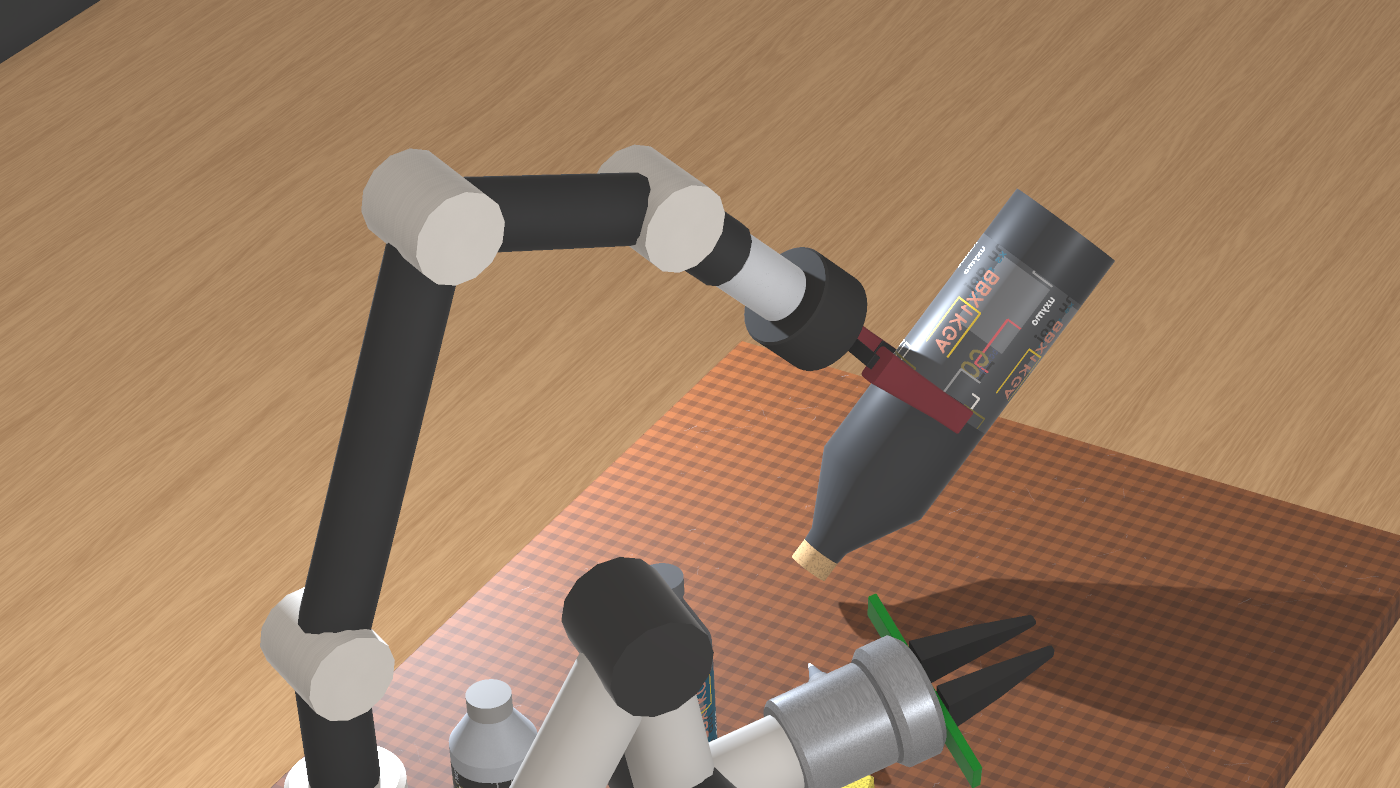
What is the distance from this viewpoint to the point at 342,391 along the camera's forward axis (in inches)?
152.48

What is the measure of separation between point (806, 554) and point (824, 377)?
299 mm

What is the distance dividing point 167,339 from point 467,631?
173.7cm

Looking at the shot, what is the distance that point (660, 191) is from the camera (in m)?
2.083

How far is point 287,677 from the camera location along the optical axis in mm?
2084

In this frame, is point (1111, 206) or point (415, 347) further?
point (1111, 206)

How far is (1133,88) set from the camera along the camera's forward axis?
4.406 m

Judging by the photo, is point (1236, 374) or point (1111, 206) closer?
point (1236, 374)

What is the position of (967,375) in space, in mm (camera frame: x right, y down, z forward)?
(190, -13, 2277)

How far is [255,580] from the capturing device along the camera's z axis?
356.7cm

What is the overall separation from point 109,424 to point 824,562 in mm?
1713

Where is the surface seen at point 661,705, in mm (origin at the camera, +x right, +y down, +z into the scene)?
(-22, 174, 1796)

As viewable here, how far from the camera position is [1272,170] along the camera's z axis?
420.7 cm

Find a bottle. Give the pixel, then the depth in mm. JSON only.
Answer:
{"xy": [962, 360], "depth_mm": 2277}

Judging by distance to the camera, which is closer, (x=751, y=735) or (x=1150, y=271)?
(x=751, y=735)

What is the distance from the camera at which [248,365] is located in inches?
154.72

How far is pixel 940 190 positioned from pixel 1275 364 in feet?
1.885

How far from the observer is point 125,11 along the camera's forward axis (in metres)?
4.736
